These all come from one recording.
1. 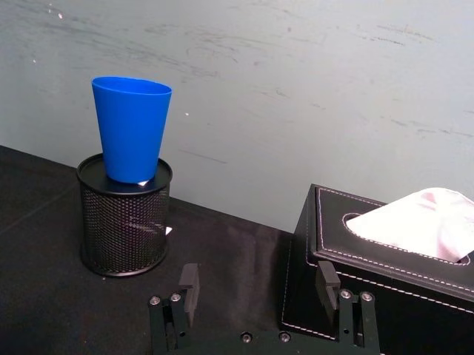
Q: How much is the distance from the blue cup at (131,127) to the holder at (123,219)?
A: About 80 mm.
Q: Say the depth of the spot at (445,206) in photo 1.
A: About 251 mm.
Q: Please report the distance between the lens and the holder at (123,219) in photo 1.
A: About 250 mm.
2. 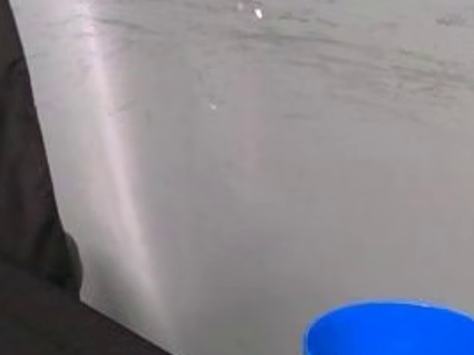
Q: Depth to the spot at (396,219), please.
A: About 666 mm.
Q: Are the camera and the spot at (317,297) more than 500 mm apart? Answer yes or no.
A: Yes.
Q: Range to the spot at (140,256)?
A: About 1072 mm.
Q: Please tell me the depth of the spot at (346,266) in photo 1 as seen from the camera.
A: About 218 mm.
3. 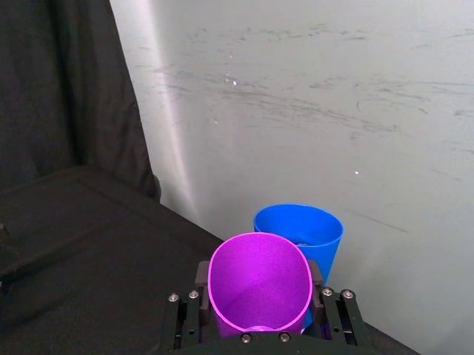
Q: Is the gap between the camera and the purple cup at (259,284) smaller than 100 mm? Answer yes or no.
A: No.
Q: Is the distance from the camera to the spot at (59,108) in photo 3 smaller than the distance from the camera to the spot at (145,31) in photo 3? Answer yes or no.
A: Yes.
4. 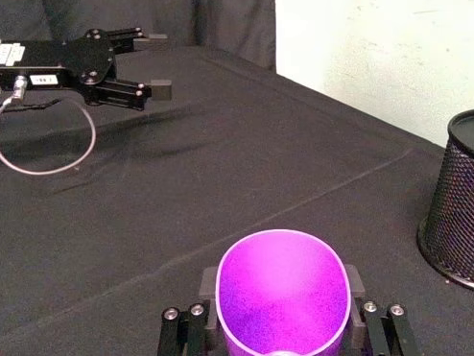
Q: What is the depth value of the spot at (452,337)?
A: About 223 mm.
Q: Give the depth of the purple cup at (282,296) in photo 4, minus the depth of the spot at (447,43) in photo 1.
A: -302 mm.
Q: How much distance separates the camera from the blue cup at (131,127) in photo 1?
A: About 227 mm.
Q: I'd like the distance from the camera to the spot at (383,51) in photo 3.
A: About 448 mm.
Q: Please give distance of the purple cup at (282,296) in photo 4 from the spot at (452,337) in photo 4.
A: About 125 mm.
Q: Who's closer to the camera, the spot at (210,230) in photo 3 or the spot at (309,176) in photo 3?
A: The spot at (309,176) in photo 3.
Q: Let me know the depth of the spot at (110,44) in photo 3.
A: About 742 mm.
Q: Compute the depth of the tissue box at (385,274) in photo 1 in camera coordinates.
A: About 216 mm.
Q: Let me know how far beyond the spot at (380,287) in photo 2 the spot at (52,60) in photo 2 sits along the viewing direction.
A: About 350 mm.
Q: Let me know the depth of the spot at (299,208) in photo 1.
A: About 681 mm.
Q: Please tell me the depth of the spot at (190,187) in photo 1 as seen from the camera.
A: About 735 mm.
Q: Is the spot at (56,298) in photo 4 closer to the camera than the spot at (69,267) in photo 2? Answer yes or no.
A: Yes.
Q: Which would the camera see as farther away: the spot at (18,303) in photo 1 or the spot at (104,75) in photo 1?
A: The spot at (104,75) in photo 1.
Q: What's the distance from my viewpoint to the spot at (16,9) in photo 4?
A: About 658 mm.
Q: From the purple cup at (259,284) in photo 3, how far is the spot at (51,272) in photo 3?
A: About 395 mm.
